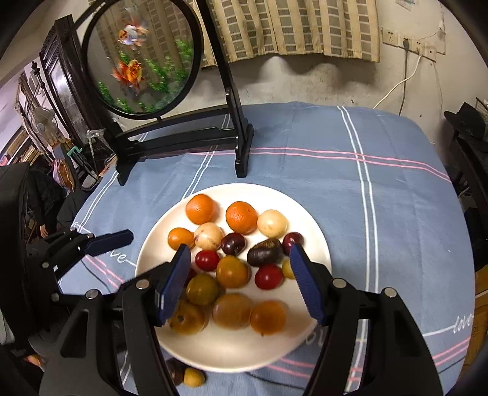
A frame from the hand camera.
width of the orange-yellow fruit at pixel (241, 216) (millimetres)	41
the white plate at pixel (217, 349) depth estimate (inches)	6.4
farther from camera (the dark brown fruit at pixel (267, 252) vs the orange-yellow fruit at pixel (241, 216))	orange-yellow fruit
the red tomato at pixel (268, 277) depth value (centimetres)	19.2
